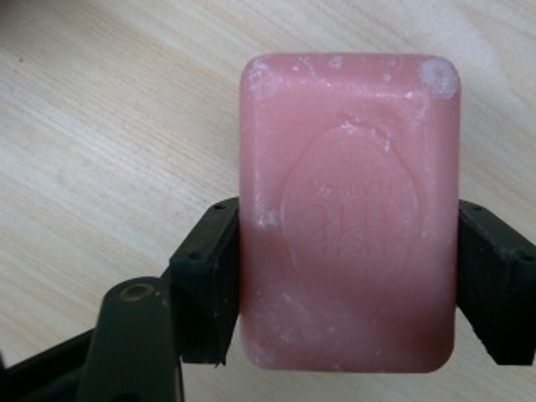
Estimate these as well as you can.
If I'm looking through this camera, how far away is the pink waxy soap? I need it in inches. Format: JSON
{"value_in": 3.2}

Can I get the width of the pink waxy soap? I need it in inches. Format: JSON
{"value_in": 2.0}

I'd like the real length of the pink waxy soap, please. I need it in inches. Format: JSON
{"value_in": 2.9}

